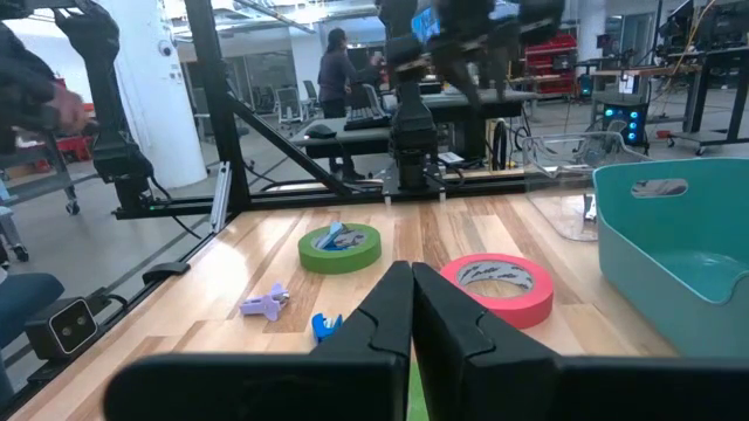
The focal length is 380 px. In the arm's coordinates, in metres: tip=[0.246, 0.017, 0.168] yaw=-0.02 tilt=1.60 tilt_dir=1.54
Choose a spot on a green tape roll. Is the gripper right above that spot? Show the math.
Green tape roll: pixel (325, 262)
Where the gripper would land: below the picture
Gap right in the picture ≈ -0.090 m
Gap up in the picture ≈ 0.359 m
Picture right, in the arm's axes = (cos(yaw), sin(yaw)) = (cos(-0.02), sin(-0.02)) = (1.000, -0.020)
Picture up, in the arm's axes = (-sin(yaw), cos(yaw)) = (0.020, 1.000)
Move = gap right · picture right + gap up · picture up = -0.090 · (1.000, -0.020) + 0.359 · (0.020, 1.000) = (-0.083, 0.361) m
Target = tip + move = (0.246, 0.017) + (-0.083, 0.361) = (0.163, 0.378) m
Length of the move = √((-0.083)² + 0.361²) = 0.370 m
Lined up (within 0.02 m)? 0.370 ≥ 0.02, so no
